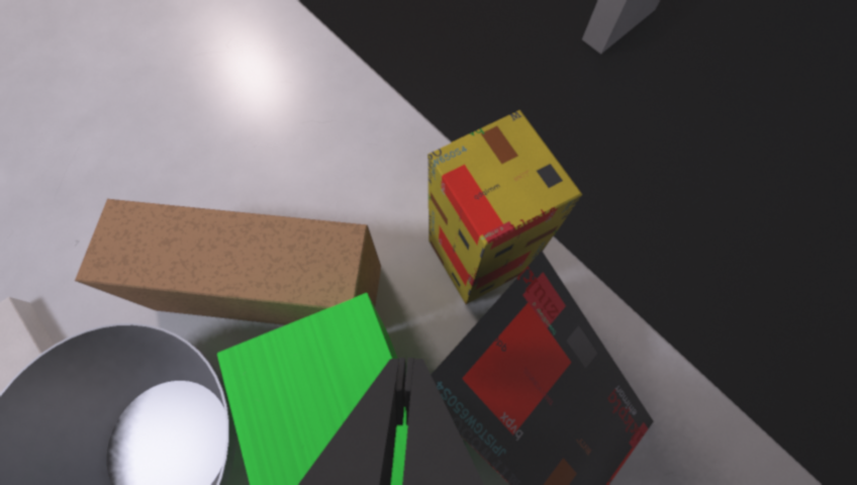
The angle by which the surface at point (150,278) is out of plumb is 90°.
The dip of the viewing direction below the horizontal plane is 69°.
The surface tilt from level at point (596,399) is 40°.
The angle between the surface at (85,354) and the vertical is 16°.
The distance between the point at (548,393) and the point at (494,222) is 97mm.
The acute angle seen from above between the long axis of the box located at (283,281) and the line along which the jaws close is 6°.
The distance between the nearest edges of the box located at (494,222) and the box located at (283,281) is 37mm.
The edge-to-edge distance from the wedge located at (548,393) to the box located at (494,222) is 9mm.
